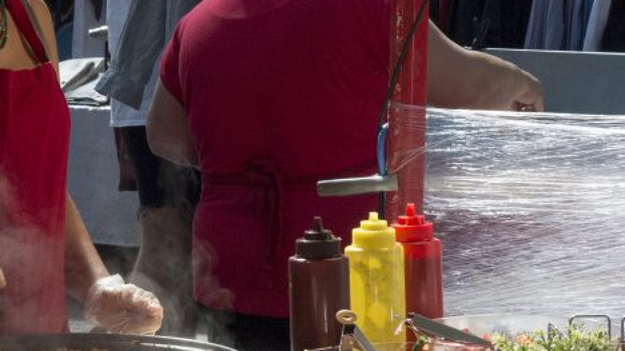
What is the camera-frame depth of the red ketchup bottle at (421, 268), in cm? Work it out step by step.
Opposite edges: (411, 203), (429, 318)
Physical span across the line of sight ≈ 16.2 cm
Span in the image = √((429 − 411)² + (318 − 203)²) = 116 px
Focal length ≈ 3320 px
Depth = focal length × physical span ÷ span in the image = 3320 × 16.2 ÷ 116 = 463.7 cm
